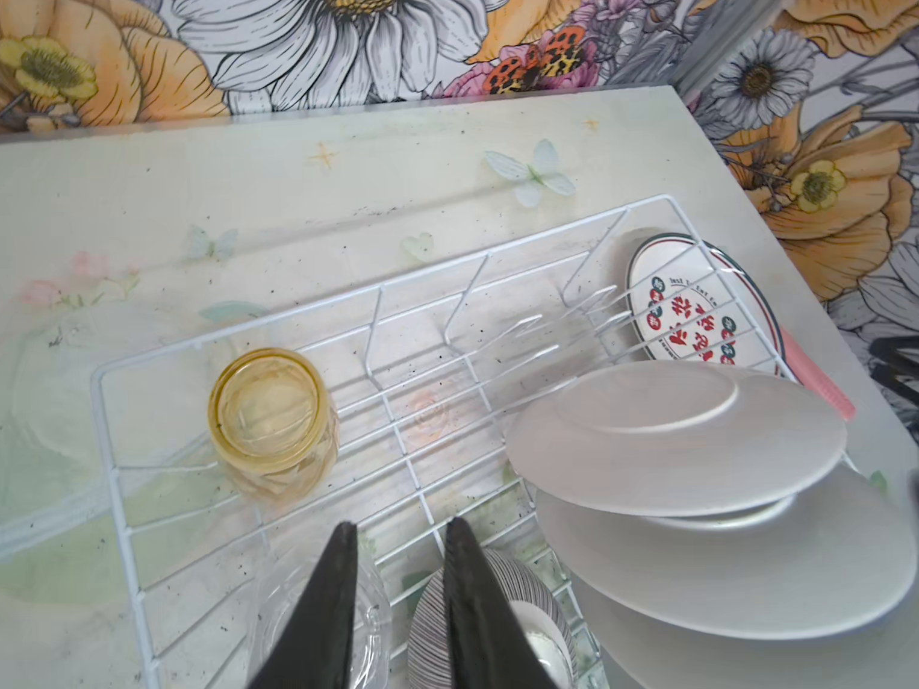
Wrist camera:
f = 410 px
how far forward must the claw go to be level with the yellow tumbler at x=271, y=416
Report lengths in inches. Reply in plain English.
In the pointing direction, the distance still to close between the jaws and the yellow tumbler at x=271, y=416 is 4.4 in.
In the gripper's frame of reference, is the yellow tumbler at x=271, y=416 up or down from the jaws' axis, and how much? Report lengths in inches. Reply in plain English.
In gripper coordinates, the vertical correction needed to align with the yellow tumbler at x=271, y=416 is 2.2 in down.
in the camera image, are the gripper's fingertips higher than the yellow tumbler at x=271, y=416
No.
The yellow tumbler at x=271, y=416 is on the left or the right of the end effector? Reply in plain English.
Horizontally, the yellow tumbler at x=271, y=416 is offset from the gripper to the left.
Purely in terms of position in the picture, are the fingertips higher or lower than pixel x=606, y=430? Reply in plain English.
In the picture, the fingertips appear lower than pixel x=606, y=430.
